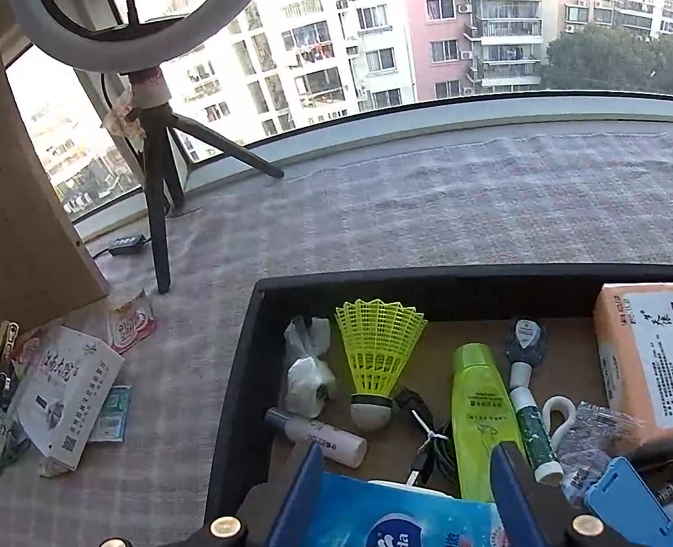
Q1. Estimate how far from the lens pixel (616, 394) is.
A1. 19.0 cm from the camera.

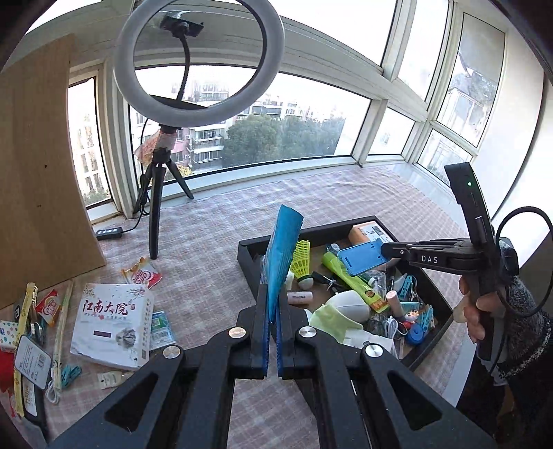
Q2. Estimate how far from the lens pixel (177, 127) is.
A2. 27.2 cm from the camera.

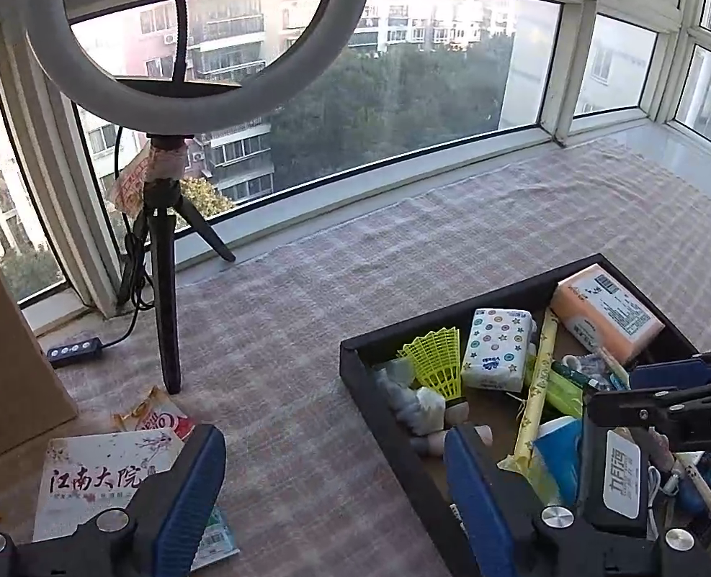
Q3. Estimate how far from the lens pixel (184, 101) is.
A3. 28.3 cm from the camera.

